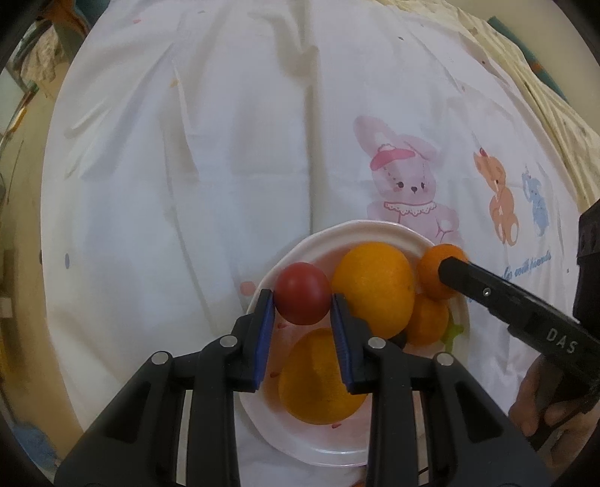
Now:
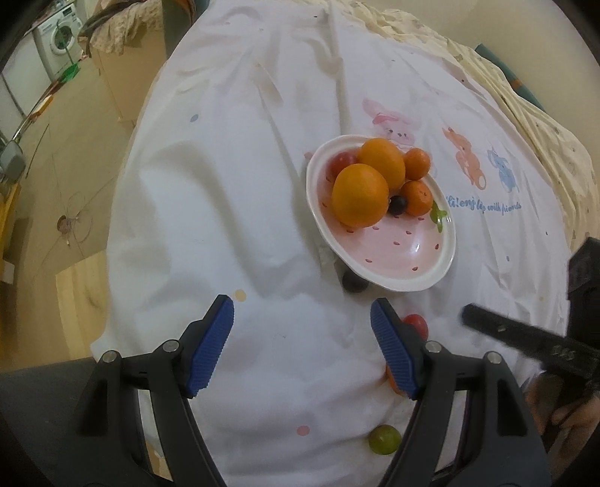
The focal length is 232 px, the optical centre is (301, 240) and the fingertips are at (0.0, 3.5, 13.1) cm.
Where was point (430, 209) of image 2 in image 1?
[443, 332]
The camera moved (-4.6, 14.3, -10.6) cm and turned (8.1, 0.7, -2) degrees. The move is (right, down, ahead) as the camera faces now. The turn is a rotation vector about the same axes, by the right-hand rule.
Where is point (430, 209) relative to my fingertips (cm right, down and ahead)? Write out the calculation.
Same point in image 1: (443, 332)
Lens distortion: too large to triangulate
Depth by eye ~ 27.1 cm
Right of the camera ~ 17.1 cm
Down from the camera ~ -4.1 cm
From the fingertips = (right, down, depth) - fingertips = (17.1, -4.1, 27.1) - (0.0, 3.5, 13.1) = (17.1, -7.6, 14.0) cm
Would closing now pinch that exact spot? no
